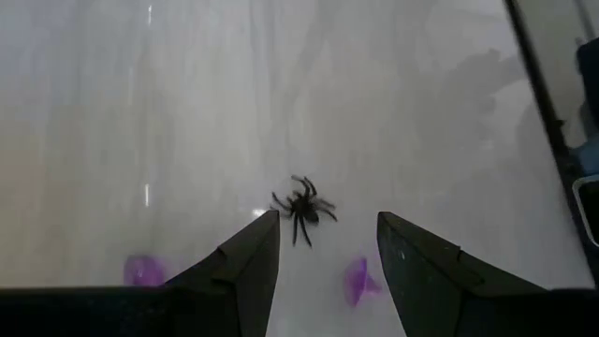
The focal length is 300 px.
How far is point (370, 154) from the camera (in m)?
0.171
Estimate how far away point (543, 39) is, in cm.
23.0
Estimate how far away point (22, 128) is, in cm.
13.3
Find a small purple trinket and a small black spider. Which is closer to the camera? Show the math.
Small purple trinket: at (144, 271), depth ≈ 13.0 cm
Small black spider: at (302, 207), depth ≈ 15.4 cm
Depths: 13.0 < 15.4
Closer to the camera: small purple trinket
